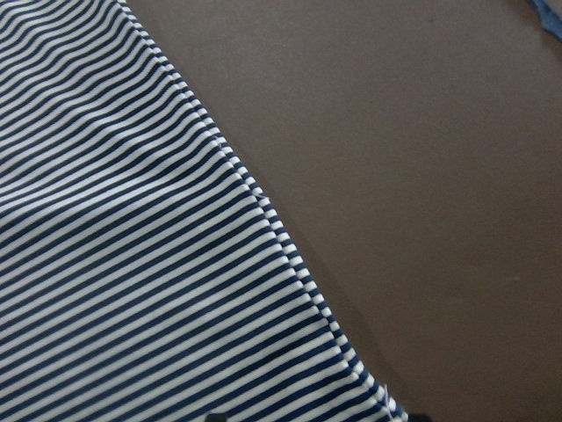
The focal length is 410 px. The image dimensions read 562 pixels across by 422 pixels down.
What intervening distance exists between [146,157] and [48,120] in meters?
0.062

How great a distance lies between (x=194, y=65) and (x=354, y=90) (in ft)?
0.274

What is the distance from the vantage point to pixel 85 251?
19.7cm

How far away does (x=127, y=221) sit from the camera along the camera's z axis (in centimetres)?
19.7

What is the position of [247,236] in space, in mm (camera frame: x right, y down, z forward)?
(-16, 13, 187)

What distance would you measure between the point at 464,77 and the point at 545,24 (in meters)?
0.047

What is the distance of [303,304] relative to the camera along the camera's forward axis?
0.577ft

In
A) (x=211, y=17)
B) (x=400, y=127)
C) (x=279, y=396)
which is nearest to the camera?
(x=279, y=396)

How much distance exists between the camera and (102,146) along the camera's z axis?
21.0 centimetres

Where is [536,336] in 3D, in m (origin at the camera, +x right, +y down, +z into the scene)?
(0.105, 0.052, 0.167)

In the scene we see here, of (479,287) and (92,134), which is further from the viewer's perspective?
(92,134)

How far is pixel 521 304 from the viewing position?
170mm

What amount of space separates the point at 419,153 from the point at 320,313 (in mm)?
86

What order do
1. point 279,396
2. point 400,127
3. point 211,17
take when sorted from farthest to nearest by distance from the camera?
point 211,17, point 400,127, point 279,396

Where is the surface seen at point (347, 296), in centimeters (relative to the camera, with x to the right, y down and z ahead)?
(2.9, 3.8, 17.9)

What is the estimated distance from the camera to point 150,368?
0.180 m

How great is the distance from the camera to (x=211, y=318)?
18.1cm

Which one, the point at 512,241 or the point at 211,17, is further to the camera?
the point at 211,17

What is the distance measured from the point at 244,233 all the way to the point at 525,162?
0.428 feet

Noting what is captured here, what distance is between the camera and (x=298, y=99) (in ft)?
0.658

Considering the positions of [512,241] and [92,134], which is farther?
[92,134]

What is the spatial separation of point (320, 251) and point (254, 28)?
0.120m

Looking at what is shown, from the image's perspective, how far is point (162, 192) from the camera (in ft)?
0.650
